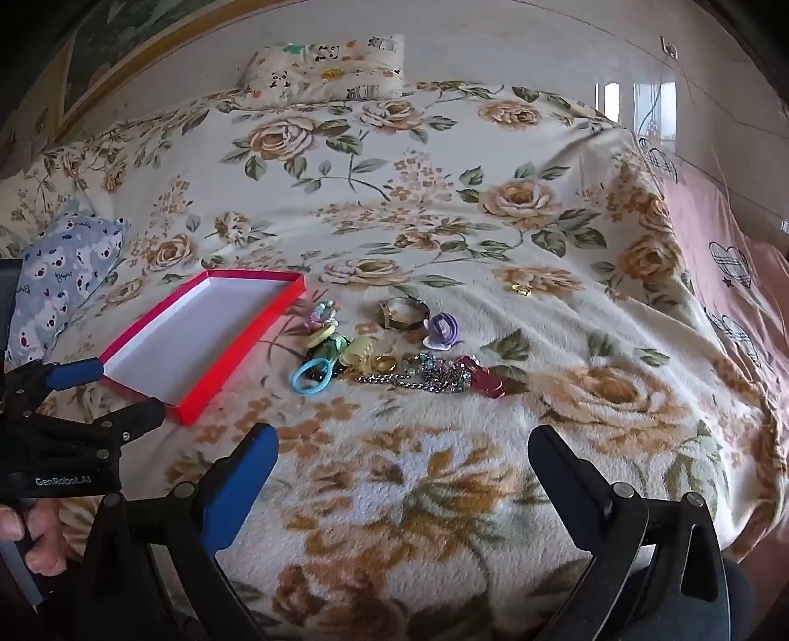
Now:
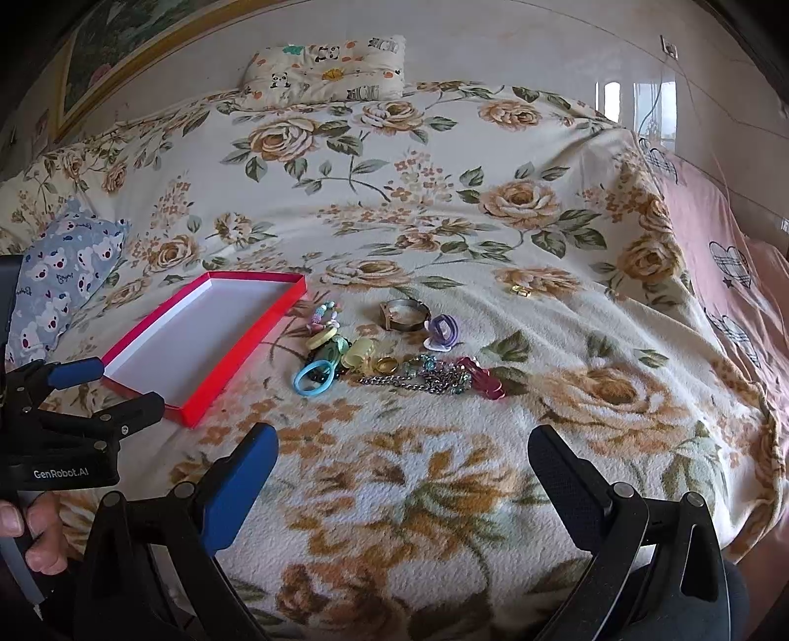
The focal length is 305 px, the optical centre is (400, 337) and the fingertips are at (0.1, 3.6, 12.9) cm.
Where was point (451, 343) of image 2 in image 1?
[451, 342]
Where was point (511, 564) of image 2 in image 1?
[512, 566]
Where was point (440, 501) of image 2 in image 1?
[439, 501]
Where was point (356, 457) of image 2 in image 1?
[354, 457]
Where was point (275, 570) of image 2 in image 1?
[272, 571]
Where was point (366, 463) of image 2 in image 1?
[364, 463]
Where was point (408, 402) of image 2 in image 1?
[407, 401]
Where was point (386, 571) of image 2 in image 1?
[385, 573]
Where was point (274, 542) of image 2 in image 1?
[271, 543]
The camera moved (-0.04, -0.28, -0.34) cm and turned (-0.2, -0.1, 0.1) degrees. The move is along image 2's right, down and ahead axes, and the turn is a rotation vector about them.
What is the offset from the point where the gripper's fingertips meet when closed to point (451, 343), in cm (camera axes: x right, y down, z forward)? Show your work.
In image 1: (451, 342)
Lens distortion: small
With the camera's turn undone = (451, 342) rotated by (0.2, 0.1, -0.1) degrees = (452, 341)
Parallax in y = 341 - 343 = -2 px, too small to triangulate
Depth by eye ≈ 30.9 cm
Right of the camera = (x - centre x) × depth / focal length = (451 - 400) × 30.9 / 305 = 5.2 cm
Down from the camera = (y - centre y) × depth / focal length = (343 - 337) × 30.9 / 305 = 0.6 cm
From the fingertips = (right, down, depth) - fingertips = (5.2, 0.6, 30.9) - (0.1, 3.6, 12.9) = (5.1, -3.0, 18.0) cm
Between the fingers? no
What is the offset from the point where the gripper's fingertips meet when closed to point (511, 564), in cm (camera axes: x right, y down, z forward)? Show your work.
In image 1: (512, 566)
Lens distortion: too large to triangulate
Depth by eye ≈ 13.9 cm
Right of the camera ≈ 6.8 cm
Down from the camera ≈ 14.0 cm
From the fingertips = (right, down, depth) - fingertips = (6.8, 14.0, 13.9) - (0.1, 3.6, 12.9) = (6.7, 10.4, 1.0) cm
Between the fingers? no
